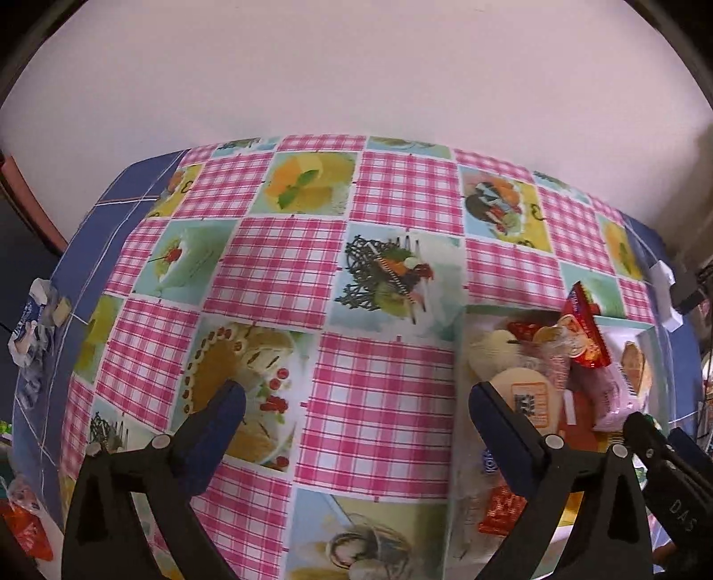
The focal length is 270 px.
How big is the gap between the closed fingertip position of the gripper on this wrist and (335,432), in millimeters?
82

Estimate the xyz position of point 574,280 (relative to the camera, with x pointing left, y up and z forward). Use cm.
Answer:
(-25.5, 3.0, 24.2)

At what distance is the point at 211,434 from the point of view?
7.6cm

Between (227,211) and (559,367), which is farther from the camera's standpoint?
(227,211)

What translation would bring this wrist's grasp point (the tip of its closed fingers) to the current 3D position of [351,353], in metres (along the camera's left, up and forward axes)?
(0.003, -0.002, 0.085)

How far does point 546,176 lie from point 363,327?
36.9cm

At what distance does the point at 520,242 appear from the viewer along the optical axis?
0.867 ft

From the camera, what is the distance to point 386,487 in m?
0.167

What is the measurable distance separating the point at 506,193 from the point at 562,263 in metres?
0.113

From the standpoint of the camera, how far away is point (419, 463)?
174mm

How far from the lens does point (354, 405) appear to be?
19.6cm

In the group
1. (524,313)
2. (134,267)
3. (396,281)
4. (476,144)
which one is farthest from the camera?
(476,144)

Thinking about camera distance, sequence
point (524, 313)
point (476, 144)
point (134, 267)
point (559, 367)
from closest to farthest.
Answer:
point (559, 367) < point (524, 313) < point (134, 267) < point (476, 144)

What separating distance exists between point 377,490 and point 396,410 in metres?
0.063

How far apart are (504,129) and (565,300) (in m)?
0.246

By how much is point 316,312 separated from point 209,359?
0.105 m

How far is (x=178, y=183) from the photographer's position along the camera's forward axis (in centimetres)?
33.8

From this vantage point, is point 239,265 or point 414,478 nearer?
point 414,478

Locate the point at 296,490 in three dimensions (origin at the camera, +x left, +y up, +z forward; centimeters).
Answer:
(4.3, -13.5, 16.6)

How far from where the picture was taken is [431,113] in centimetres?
29.2

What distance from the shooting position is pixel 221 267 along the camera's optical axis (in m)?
0.259

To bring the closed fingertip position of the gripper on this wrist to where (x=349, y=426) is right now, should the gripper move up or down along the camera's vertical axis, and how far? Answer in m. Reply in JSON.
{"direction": "down", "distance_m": 0.054}

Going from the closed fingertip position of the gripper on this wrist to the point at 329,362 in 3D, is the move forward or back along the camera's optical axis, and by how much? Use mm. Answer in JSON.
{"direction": "forward", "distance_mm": 81}

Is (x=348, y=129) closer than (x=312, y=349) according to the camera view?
No

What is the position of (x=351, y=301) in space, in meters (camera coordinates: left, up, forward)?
(0.003, 0.004, 0.236)

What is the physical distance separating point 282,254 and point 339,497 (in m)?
0.222

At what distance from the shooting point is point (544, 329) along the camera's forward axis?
6.92 inches
